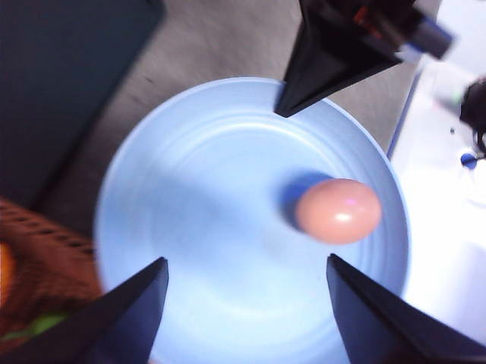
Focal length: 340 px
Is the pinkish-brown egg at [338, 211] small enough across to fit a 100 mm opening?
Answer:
yes
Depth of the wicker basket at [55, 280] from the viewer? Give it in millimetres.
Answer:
The wicker basket at [55, 280] sits about 291 mm away.
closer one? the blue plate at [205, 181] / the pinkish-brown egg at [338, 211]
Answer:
That would be the pinkish-brown egg.
